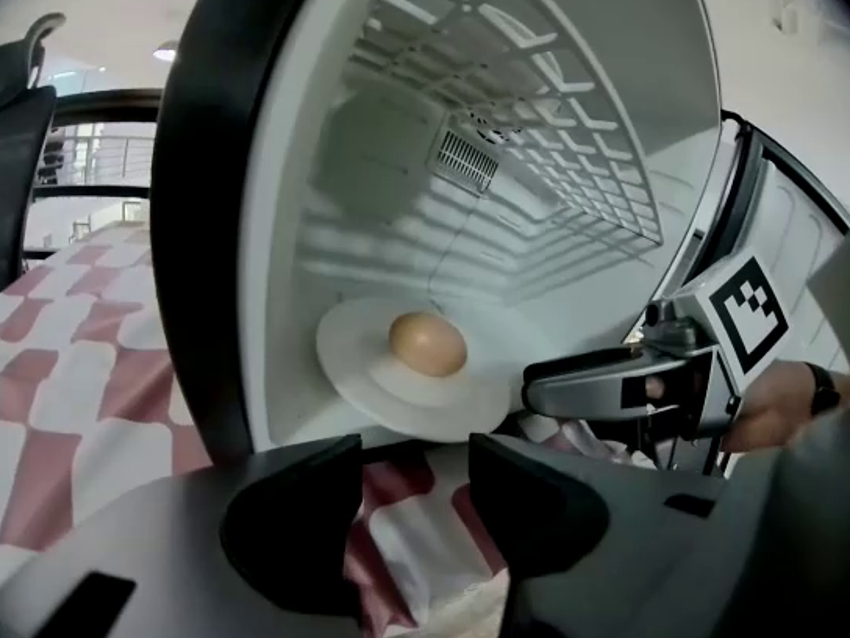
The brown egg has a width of 56mm.
